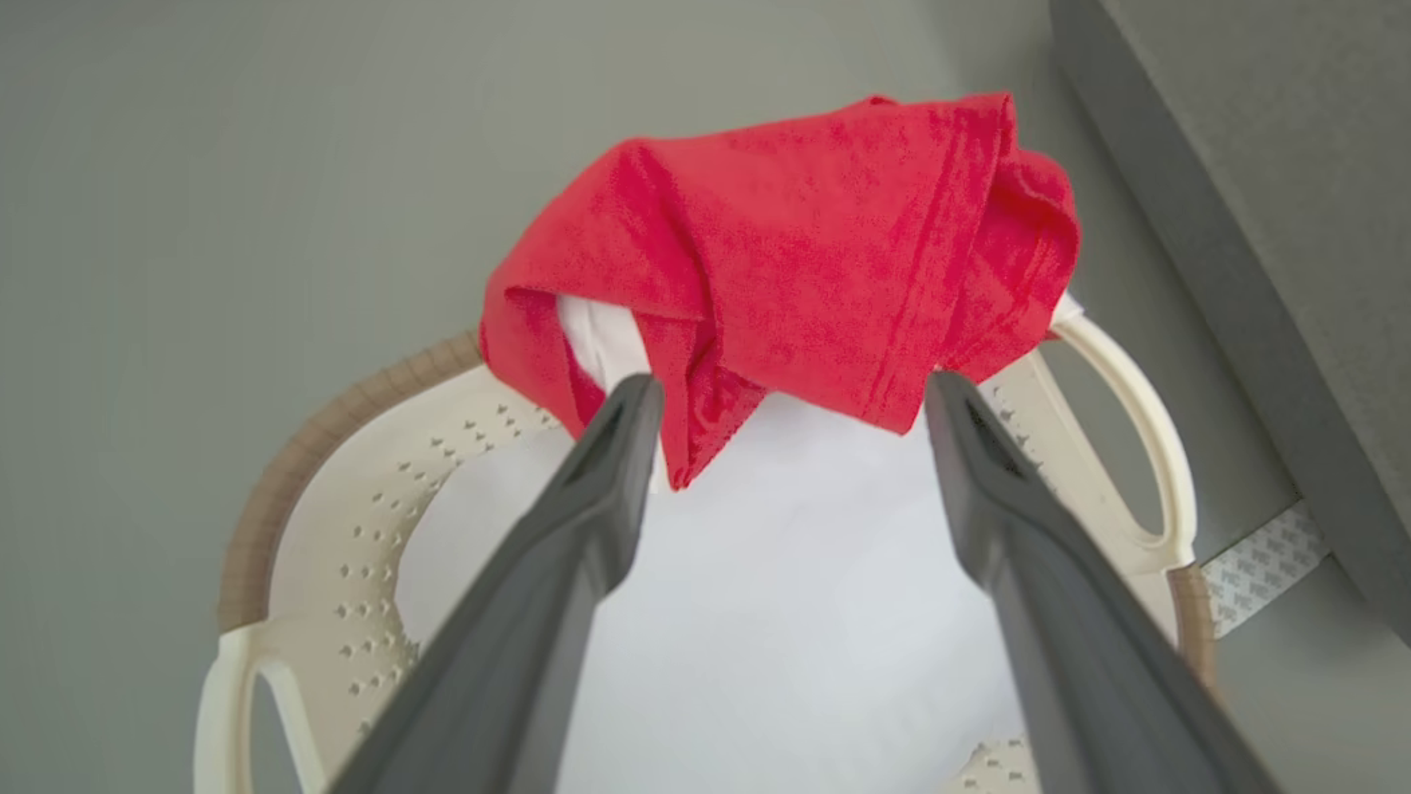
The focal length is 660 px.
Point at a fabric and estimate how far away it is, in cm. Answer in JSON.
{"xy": [834, 252], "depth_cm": 21.0}
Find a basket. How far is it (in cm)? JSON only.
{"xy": [310, 624], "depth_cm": 19.6}
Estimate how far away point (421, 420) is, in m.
0.225
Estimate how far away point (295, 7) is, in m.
0.399
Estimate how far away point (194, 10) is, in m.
0.384
